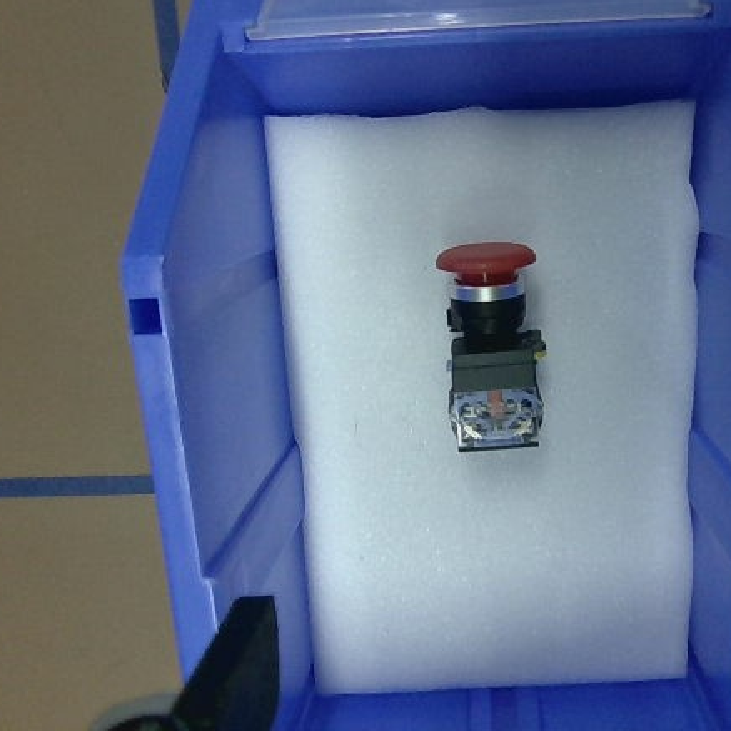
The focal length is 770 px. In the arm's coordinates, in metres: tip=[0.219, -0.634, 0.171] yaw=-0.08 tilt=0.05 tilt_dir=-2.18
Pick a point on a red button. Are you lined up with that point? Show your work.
Red button: pixel (486, 262)
Spot straight below the gripper: (503, 424)
Error right in the image ≈ -0.006 m
Error up in the image ≈ 0.064 m
Image right, in the arm's axes = (cos(yaw), sin(yaw)) = (cos(-0.08), sin(-0.08)) = (0.997, -0.080)
Image up, in the arm's axes = (-sin(yaw), cos(yaw)) = (0.080, 0.997)
Move = error right × image right + error up × image up = -0.006 × (0.997, -0.080) + 0.064 × (0.080, 0.997) = (-0.001, 0.064) m
Target = tip + move = (0.219, -0.634) + (-0.001, 0.064) = (0.218, -0.570) m
Distance to move = √((-0.001)² + 0.064²) = 0.064 m
Lined up (within 0.02 m)? 0.064 ≥ 0.02, so no
